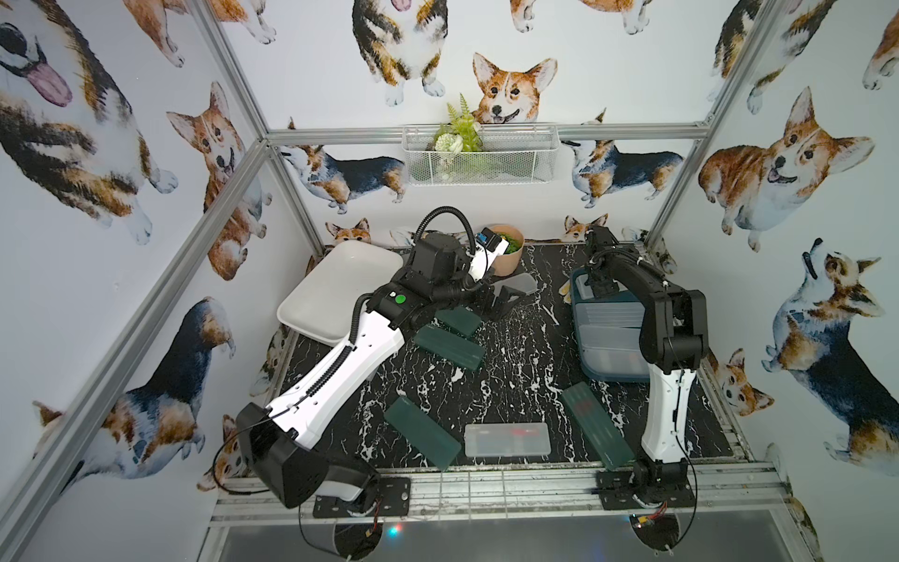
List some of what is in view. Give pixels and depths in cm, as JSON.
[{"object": "clear case with red pen", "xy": [523, 439], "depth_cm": 82.4}]
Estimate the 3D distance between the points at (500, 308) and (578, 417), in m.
0.406
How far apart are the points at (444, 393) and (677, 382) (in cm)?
53.5
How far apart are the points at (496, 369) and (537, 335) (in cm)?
16.4
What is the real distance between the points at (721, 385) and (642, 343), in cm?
52.5
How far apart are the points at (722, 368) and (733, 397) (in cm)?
7.7
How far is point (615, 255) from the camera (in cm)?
76.5
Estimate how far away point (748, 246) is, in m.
0.859
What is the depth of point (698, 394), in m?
0.900
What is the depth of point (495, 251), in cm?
61.1
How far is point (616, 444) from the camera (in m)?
0.809
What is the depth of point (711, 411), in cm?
87.2
